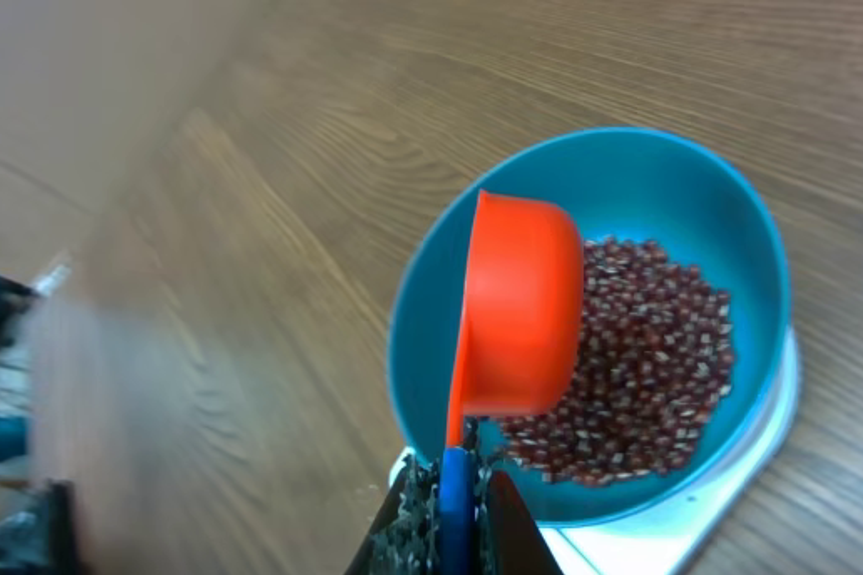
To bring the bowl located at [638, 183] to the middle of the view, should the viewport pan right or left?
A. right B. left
A

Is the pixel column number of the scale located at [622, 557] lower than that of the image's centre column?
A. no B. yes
A

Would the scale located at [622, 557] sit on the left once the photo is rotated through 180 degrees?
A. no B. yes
B

